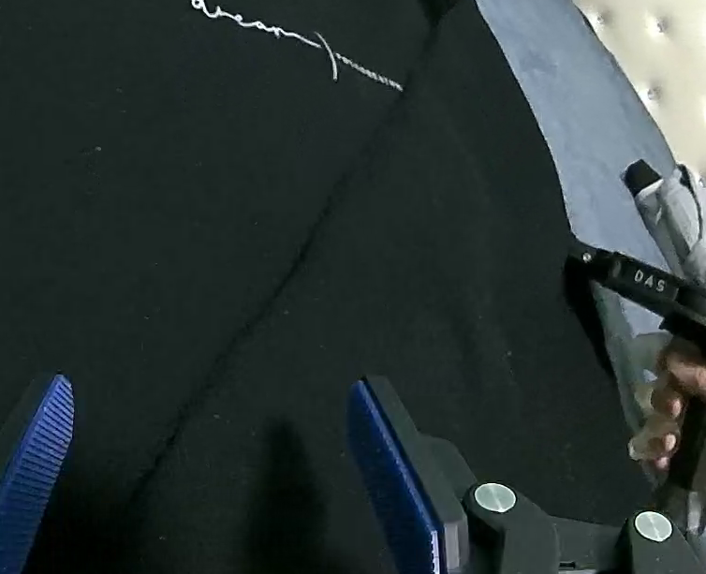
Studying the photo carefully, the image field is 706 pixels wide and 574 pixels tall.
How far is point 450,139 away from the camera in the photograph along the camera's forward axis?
1.011ft

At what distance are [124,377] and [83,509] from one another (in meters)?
0.033

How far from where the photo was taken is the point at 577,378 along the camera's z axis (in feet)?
0.992

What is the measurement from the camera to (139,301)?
136mm

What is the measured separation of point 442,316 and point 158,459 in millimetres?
134

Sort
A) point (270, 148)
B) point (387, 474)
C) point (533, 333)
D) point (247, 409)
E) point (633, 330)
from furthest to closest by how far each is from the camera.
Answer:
point (633, 330)
point (533, 333)
point (270, 148)
point (247, 409)
point (387, 474)

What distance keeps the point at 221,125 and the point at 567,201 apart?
36.7 centimetres

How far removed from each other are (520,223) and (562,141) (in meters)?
0.274

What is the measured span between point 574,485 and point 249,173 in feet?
0.690

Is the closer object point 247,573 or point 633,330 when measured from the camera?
point 247,573

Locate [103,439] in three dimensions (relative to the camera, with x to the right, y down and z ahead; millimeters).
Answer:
(-53, 35, 116)

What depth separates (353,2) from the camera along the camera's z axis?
312 mm

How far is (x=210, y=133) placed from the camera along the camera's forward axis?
18.1 centimetres

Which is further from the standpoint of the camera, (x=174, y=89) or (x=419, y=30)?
(x=419, y=30)

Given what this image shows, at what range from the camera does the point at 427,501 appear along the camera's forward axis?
3.34 inches

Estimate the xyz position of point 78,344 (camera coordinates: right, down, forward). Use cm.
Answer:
(-6.1, 1.4, 11.9)

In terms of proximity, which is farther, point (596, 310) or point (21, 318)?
point (596, 310)

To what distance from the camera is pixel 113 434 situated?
11.8 centimetres

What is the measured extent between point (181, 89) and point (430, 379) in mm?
134

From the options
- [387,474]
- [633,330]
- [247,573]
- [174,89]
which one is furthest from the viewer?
[633,330]

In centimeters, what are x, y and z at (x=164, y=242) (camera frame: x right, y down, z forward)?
(-5.1, -1.2, 14.9)

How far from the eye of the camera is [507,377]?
0.246 metres

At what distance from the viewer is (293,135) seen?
0.698 ft
